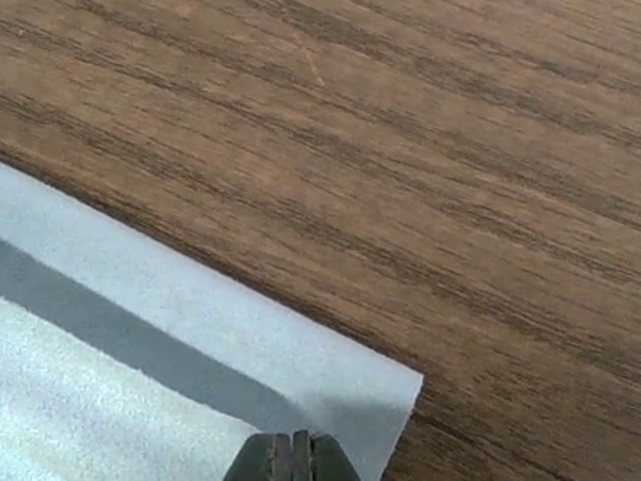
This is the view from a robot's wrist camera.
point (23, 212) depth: 5 inches
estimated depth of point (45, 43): 5 inches
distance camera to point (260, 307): 5 inches
